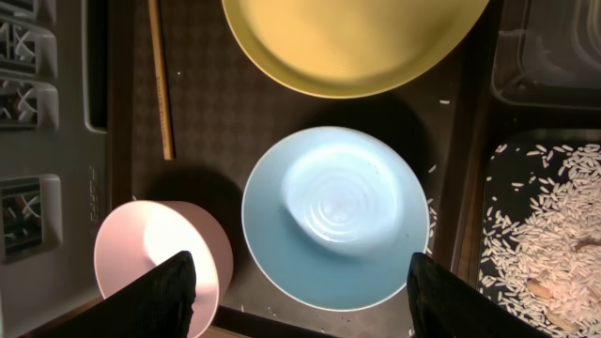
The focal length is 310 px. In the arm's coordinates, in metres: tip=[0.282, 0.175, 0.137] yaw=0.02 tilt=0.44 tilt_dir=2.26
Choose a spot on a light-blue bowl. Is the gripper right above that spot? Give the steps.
Light-blue bowl: at (336, 222)
Spot straight below the gripper: (351, 197)
Gap right in the picture ≈ -0.011 m
Gap up in the picture ≈ -0.021 m
Picture right, in the arm's axes = (cos(yaw), sin(yaw)) = (cos(0.02), sin(0.02)) = (1.000, 0.020)
Picture up, in the arm's axes = (-sin(yaw), cos(yaw)) = (-0.020, 1.000)
Move = gap right * picture right + gap up * picture up = -0.011 * (1.000, 0.020) + (-0.021) * (-0.020, 1.000) = (-0.011, -0.021) m
Goal = tip + move = (0.282, 0.175) + (-0.011, -0.021) = (0.271, 0.154) m
Length of the move = sqrt((-0.011)^2 + (-0.021)^2) = 0.024 m
Lined up (within 0.02 m)? 0.024 >= 0.02, so no
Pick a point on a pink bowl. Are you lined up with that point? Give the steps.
Pink bowl: at (148, 229)
Spot straight below the gripper: (351, 197)
Gap right in the picture ≈ -0.190 m
Gap up in the picture ≈ -0.042 m
Picture right, in the arm's axes = (cos(yaw), sin(yaw)) = (cos(0.02), sin(0.02)) = (1.000, 0.020)
Picture up, in the arm's axes = (-sin(yaw), cos(yaw)) = (-0.020, 1.000)
Move = gap right * picture right + gap up * picture up = -0.190 * (1.000, 0.020) + (-0.042) * (-0.020, 1.000) = (-0.189, -0.046) m
Goal = tip + move = (0.282, 0.175) + (-0.189, -0.046) = (0.093, 0.129) m
Length of the move = sqrt((-0.189)^2 + (-0.046)^2) = 0.195 m
Lined up (within 0.02 m)? 0.195 >= 0.02, so no
